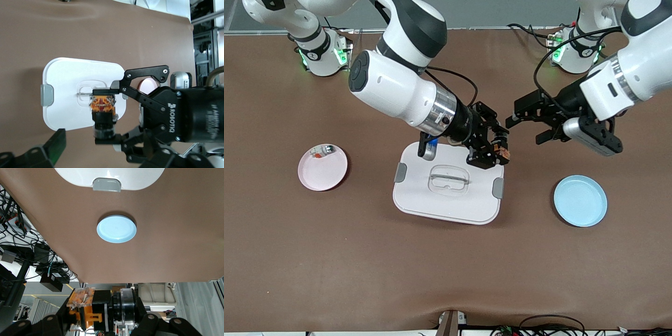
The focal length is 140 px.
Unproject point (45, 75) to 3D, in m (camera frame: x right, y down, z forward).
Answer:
(-0.203, -0.031, 0.404)

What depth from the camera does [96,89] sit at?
6.29 inches

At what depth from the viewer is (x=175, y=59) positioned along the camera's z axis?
110.3 centimetres

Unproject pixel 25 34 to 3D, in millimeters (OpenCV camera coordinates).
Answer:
(-325, -189, 498)

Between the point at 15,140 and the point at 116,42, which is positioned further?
the point at 116,42

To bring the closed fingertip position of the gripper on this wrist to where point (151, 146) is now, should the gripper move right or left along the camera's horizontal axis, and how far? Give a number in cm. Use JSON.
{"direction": "right", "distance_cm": 4.4}

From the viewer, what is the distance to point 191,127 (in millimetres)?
140

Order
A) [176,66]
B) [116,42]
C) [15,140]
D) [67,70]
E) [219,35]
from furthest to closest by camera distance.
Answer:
[219,35] > [176,66] > [116,42] > [15,140] > [67,70]

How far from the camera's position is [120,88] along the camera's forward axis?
0.163 m

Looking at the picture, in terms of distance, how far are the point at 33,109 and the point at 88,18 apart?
476 mm

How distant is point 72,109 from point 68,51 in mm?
276

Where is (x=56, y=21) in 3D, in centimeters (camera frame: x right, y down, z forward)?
(-23.7, -26.5, 56.1)

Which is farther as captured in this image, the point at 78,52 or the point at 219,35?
the point at 219,35

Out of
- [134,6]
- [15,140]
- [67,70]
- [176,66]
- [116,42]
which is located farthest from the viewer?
[176,66]

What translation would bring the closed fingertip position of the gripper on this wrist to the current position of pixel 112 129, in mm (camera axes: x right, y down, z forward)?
(10, -9, 0)

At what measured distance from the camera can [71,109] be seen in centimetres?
44.9

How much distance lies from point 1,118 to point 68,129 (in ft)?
0.779

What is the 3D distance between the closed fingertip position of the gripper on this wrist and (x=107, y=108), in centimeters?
3.6

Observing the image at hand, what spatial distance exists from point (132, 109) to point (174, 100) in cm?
67.7

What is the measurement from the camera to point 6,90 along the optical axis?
0.469 metres

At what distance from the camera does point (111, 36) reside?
0.727 m

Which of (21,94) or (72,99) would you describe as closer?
(72,99)

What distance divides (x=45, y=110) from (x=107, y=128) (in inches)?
12.32

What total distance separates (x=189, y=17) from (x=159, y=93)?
4.641 feet

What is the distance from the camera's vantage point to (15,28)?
18.92 inches

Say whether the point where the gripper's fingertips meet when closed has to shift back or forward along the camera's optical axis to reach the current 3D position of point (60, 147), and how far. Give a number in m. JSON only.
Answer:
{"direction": "back", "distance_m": 0.027}

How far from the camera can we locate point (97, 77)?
1.665 feet
